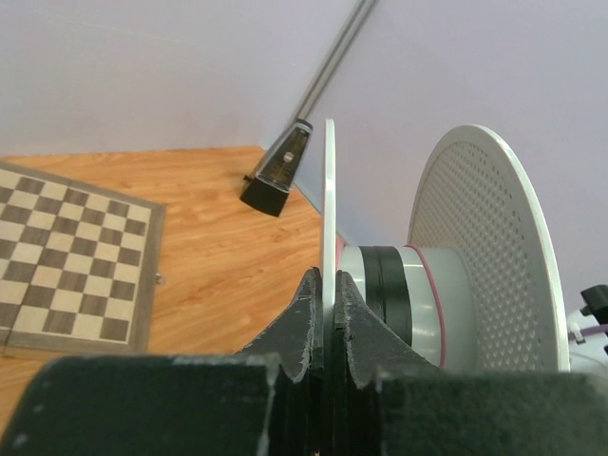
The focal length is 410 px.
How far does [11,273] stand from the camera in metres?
0.52

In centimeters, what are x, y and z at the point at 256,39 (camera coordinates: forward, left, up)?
(80.4, 9.0, 36.5)

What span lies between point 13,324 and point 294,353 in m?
0.52

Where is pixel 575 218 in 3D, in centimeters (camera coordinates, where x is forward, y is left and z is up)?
(71.0, -49.3, 1.6)

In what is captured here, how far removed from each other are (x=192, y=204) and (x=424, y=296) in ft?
2.25

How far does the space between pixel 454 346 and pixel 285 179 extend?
72.0 centimetres

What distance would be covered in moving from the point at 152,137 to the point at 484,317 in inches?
31.24

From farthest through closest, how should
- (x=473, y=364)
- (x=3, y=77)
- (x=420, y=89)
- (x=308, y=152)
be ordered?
(x=308, y=152) → (x=420, y=89) → (x=3, y=77) → (x=473, y=364)

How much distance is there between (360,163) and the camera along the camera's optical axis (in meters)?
0.98

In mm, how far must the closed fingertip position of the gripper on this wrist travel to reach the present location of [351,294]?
32

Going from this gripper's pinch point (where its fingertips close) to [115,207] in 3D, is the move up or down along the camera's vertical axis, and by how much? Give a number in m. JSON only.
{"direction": "up", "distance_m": 0.051}

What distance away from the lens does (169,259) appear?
2.237ft

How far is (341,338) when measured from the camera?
89 millimetres

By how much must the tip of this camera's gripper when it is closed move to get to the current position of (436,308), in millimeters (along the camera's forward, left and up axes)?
(13, -44, -14)

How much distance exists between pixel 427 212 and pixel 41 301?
1.611ft

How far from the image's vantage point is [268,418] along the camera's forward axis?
0.106ft

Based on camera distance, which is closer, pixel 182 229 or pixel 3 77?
pixel 3 77

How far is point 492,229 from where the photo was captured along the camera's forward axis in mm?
146

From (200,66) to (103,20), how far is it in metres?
0.19

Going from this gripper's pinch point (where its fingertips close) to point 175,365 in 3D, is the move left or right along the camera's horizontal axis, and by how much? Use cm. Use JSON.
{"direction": "left", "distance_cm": 2.0}

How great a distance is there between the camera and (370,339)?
8.6 centimetres

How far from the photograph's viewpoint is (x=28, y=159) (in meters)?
0.68

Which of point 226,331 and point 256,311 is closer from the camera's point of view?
point 226,331

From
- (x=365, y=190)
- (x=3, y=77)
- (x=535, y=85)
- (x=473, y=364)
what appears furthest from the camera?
(x=365, y=190)

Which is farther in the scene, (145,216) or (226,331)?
(145,216)

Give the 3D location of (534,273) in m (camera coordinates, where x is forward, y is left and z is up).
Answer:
(0.119, -0.070, -0.014)

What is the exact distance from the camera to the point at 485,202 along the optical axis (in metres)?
0.15
